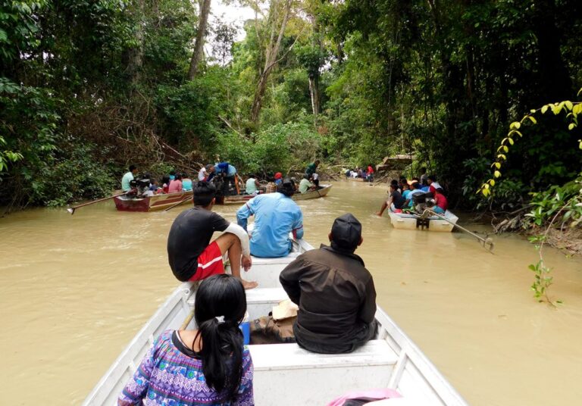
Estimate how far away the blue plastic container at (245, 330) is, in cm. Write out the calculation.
Endpoints: (246, 311), (246, 345)
Physical size ≈ 24.2 cm
Size in the image = 345 − 311 = 34 px
Focal length ≈ 400 px
Distance from the camera = focal length × physical size ÷ size in the image = 400 × 24.2 ÷ 34 = 284.7 cm
